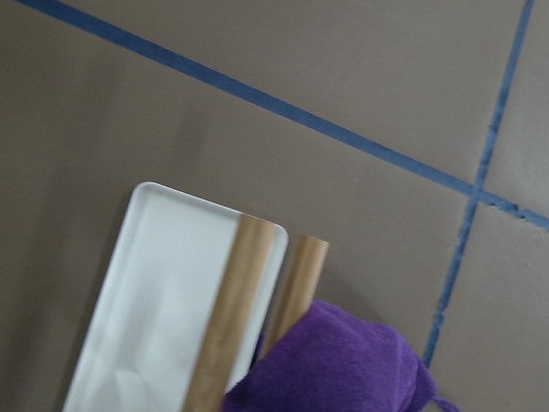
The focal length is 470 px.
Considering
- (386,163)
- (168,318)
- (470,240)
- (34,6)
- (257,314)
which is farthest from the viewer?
(470,240)

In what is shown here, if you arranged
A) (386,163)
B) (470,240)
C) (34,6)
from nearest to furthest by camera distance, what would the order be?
(34,6)
(386,163)
(470,240)

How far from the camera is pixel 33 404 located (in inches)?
11.30

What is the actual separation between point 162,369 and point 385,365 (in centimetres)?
16.7

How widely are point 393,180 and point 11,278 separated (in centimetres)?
27.2

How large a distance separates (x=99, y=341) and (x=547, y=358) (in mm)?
402

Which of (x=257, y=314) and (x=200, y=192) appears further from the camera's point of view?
(x=257, y=314)

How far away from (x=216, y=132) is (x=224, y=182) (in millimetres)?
34

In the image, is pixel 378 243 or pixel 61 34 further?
pixel 378 243

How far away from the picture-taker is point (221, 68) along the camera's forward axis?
312mm

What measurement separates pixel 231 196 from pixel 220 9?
12.3 cm

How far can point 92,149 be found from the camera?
28.6 centimetres

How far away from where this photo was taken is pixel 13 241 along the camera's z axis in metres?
0.275

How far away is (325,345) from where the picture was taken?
8.18 inches

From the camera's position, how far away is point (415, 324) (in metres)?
0.389

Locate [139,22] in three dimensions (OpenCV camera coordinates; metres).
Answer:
(-0.083, -0.113, 0.290)

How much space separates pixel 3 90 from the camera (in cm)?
26.6

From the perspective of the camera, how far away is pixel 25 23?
0.267 meters

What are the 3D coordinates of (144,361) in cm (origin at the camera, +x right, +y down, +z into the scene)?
(-8.5, 10.2, 30.9)

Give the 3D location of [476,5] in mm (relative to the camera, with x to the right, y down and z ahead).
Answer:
(164, -163, 385)

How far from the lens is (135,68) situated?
291mm

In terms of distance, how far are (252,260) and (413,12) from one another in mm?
265

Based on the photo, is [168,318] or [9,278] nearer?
[9,278]
